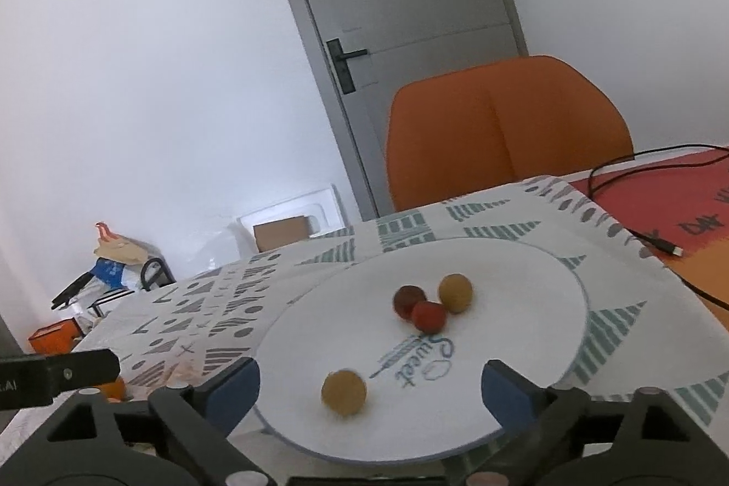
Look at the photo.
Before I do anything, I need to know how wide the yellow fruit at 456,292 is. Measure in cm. Roughly 2.5 cm.
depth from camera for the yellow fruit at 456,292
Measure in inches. Roughly 10.9 in.
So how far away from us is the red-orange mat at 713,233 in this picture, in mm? Roughly 268 mm.
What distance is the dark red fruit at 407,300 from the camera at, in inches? Roughly 11.3 in.
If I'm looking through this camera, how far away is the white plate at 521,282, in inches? Roughly 10.1 in.
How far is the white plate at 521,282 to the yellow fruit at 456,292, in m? Roughly 0.046 m.
